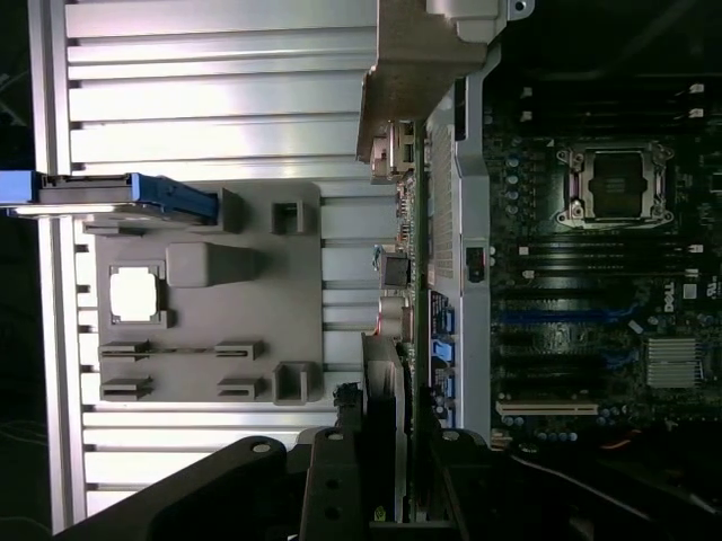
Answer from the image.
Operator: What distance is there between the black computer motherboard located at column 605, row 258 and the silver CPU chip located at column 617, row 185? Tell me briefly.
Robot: About 6.5 cm apart.
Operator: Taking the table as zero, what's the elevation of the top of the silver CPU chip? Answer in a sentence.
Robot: It reaches 1.8 cm.
